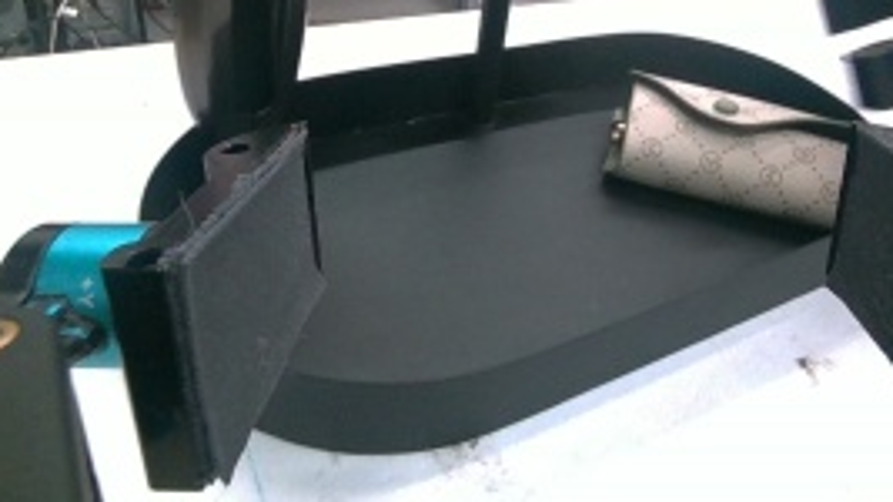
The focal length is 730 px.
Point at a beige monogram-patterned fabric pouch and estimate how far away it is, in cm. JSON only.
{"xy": [734, 152], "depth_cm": 29.3}
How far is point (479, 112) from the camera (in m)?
0.324
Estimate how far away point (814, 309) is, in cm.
26.3
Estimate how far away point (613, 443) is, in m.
0.205
